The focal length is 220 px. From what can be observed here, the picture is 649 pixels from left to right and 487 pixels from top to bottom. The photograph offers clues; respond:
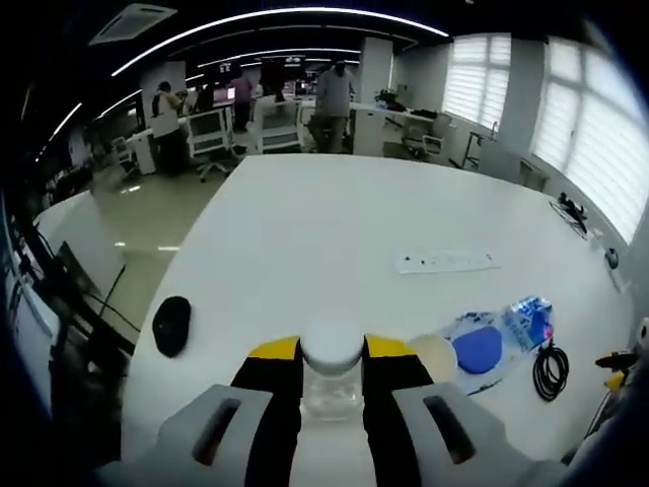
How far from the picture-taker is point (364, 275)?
36.6 cm

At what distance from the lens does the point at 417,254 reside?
411 millimetres

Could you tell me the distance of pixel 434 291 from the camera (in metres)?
0.342

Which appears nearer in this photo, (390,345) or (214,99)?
(390,345)

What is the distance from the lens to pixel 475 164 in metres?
2.322

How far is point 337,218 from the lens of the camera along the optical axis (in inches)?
19.19

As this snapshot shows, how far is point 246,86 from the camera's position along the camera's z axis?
2.516 m

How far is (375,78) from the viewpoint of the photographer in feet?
14.051

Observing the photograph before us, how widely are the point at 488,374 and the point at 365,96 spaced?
589.4 centimetres

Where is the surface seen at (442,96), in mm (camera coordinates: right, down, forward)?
(2331, -3050, 3300)

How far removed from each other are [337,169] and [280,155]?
0.272 metres

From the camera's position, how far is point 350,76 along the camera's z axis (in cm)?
196.8

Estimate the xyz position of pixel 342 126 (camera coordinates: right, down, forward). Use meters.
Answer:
(0.133, -1.479, 2.465)

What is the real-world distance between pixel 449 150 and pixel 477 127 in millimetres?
728

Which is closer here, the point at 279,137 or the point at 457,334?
the point at 457,334

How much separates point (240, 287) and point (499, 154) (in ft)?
5.957

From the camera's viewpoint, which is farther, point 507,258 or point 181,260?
point 507,258

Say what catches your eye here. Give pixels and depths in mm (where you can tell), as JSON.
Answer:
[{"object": "white table", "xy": [336, 223], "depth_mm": 472}, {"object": "clear jar", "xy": [332, 383]}, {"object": "white lid", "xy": [332, 346], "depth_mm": 93}, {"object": "clear plastic packet", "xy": [497, 340]}, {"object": "round pale disc", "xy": [435, 353], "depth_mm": 186}, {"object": "white power strip", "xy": [447, 263], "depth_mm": 394}]
